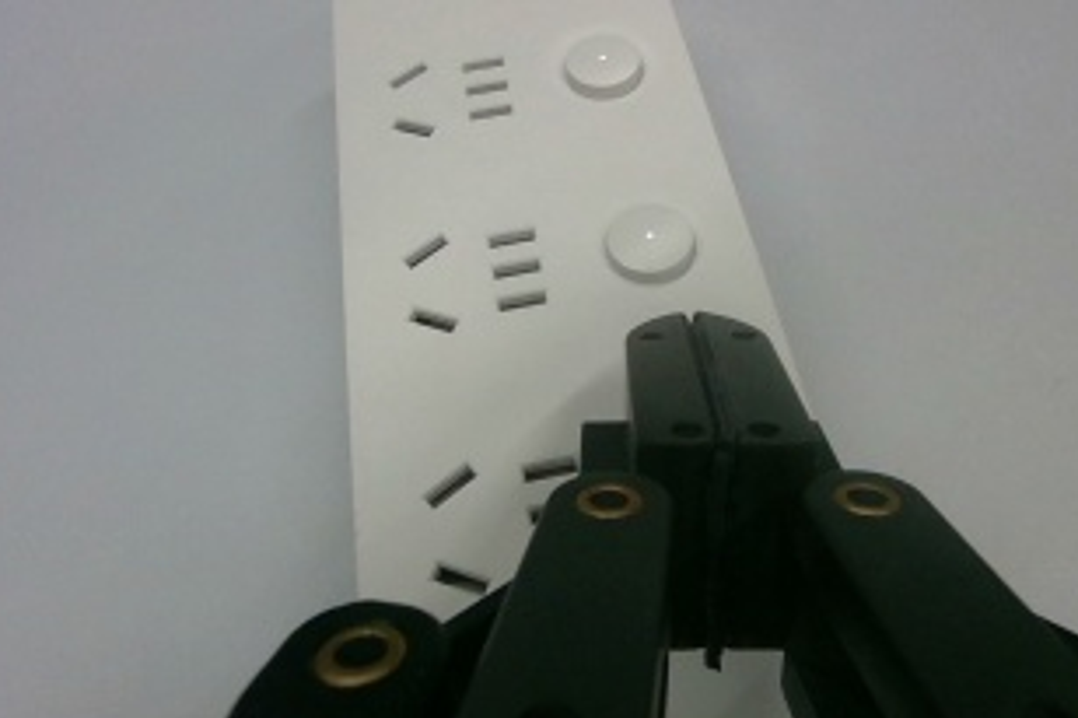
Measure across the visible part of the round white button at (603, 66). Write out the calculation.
Actual size ≈ 1.5 cm
Endpoints: (565, 66), (642, 66)
Size in pixels = 642 − 565 = 77 px
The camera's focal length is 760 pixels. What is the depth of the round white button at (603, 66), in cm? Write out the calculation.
Depth = focal length × actual size / size in pixels = 760 × 1.5 / 77 = 14.8 cm
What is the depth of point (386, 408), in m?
0.12
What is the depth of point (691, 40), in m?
0.19
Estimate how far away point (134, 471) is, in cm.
14.5
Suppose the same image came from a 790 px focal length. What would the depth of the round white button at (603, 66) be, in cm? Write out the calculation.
Depth = focal length × actual size / size in pixels = 790 × 1.5 / 77 = 15.4 cm
